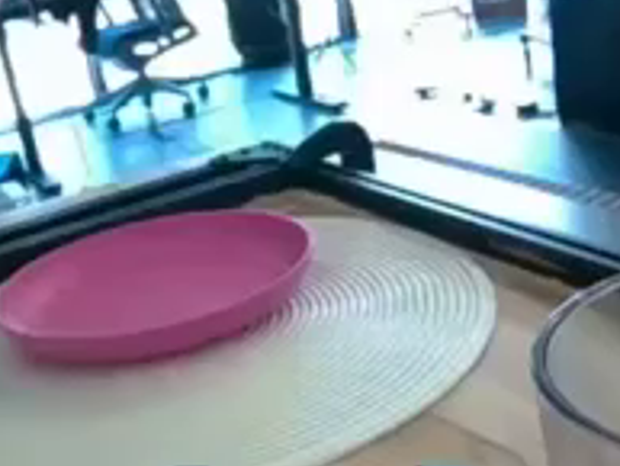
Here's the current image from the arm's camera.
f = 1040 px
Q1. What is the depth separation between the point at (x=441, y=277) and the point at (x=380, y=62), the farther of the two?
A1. Behind the point at (x=441, y=277), at a greater camera distance, sits the point at (x=380, y=62), by 399.5 centimeters.

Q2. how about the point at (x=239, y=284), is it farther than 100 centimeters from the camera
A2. No.

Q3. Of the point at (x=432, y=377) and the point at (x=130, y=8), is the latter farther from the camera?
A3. Yes.

